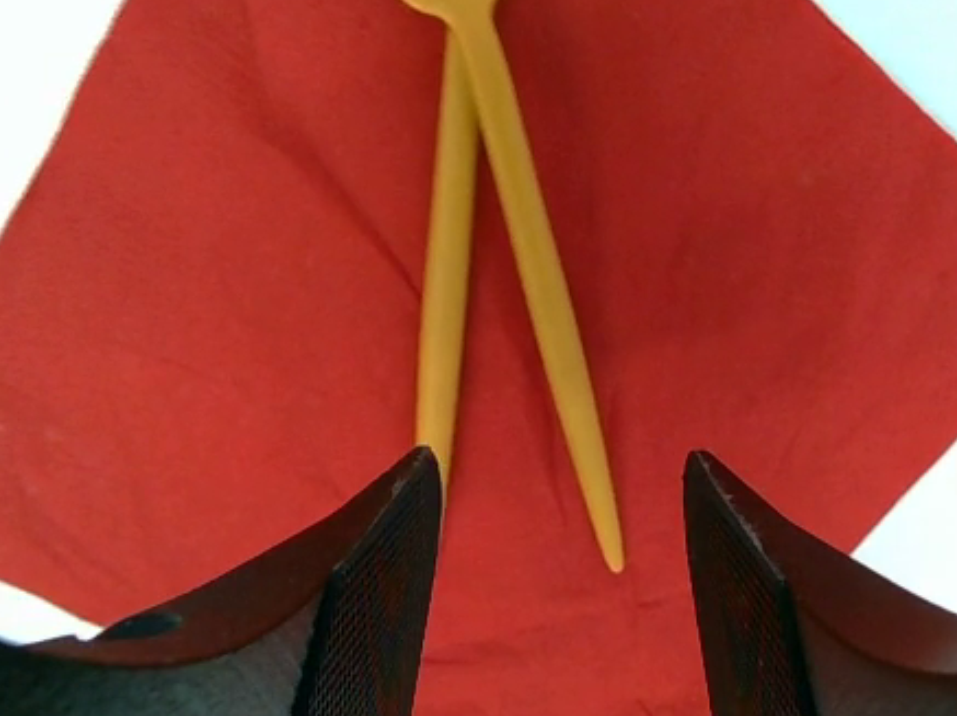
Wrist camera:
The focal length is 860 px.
To reach the red paper napkin @ column 811, row 281, the tan fork @ column 504, row 171 would have to move horizontally in the image, toward the right.
Keeping the gripper fixed, to line up with it the spoon @ column 450, row 259 would have to be pushed in this view to the right.
Looking at the image, the tan fork @ column 504, row 171 is positioned relative to the red paper napkin @ column 811, row 281 in this vertical direction: up.
